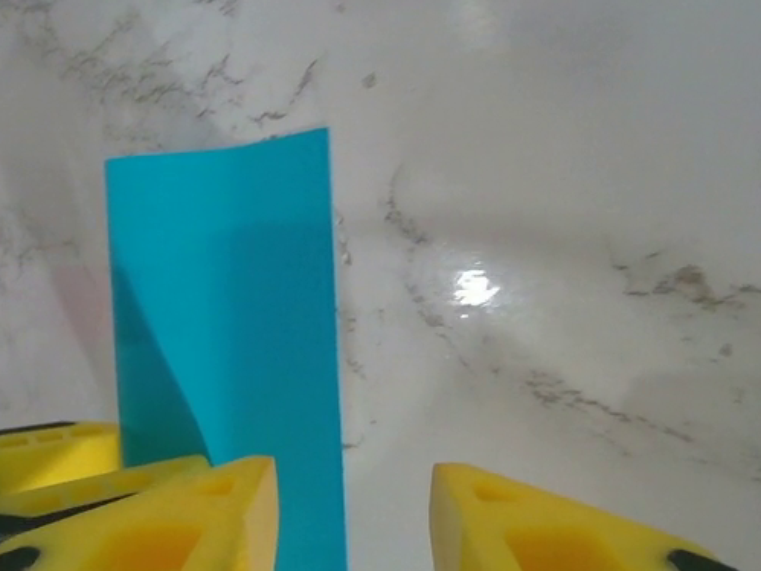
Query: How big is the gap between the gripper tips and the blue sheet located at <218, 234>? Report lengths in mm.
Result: 111 mm
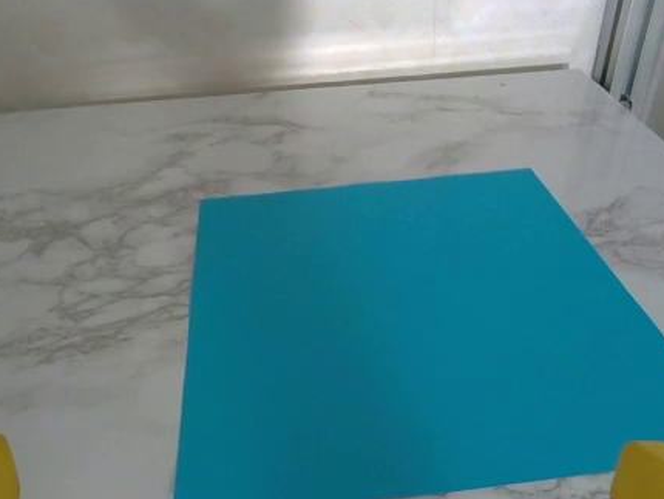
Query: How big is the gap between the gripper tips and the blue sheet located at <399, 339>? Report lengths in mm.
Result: 166 mm
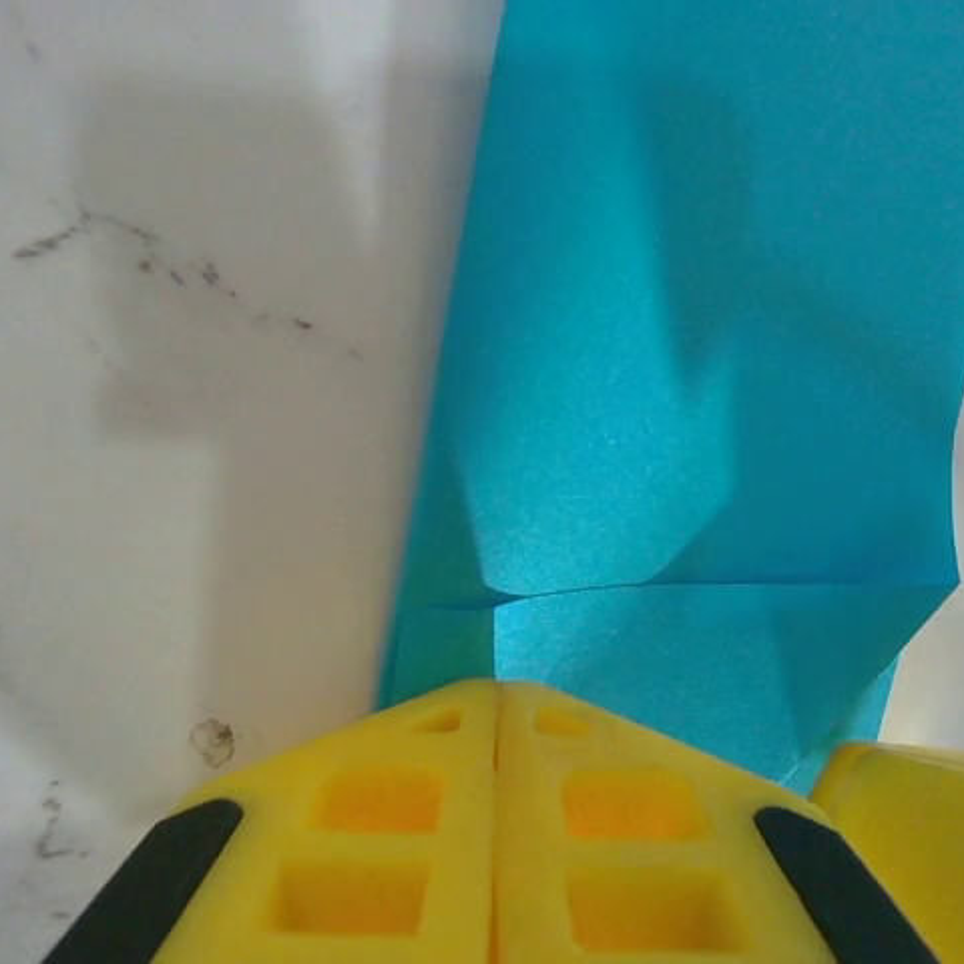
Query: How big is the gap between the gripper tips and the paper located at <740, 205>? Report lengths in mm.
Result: 69 mm
